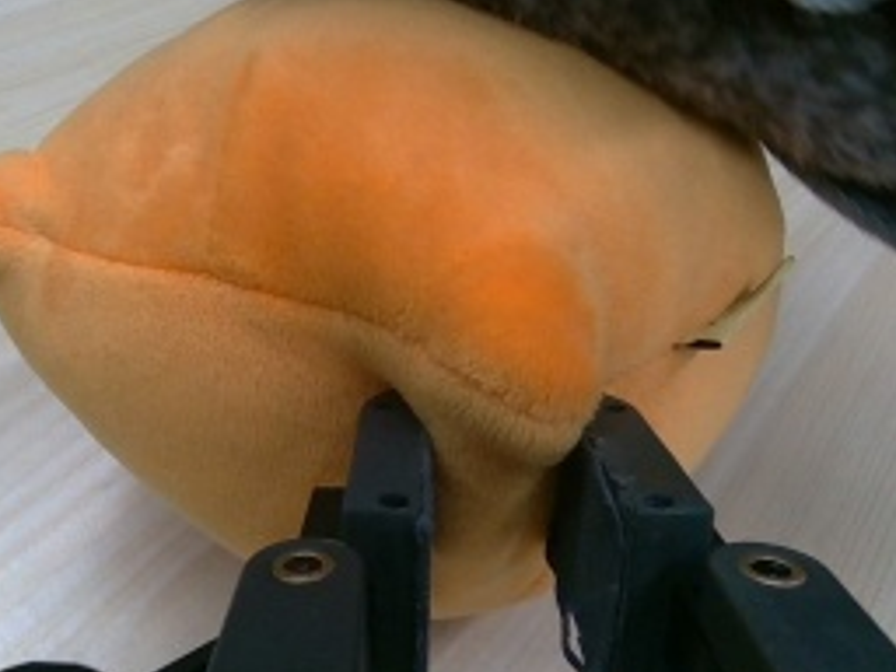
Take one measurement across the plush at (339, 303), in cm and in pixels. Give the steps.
True span ≈ 9.2 cm
Endpoints: (139, 471), (614, 74)
Apparent span = sqrt((614 - 139)^2 + (471 - 74)^2) = 619 px
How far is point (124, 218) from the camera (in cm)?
9.7
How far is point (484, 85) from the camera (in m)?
0.104
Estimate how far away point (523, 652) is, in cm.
16.6
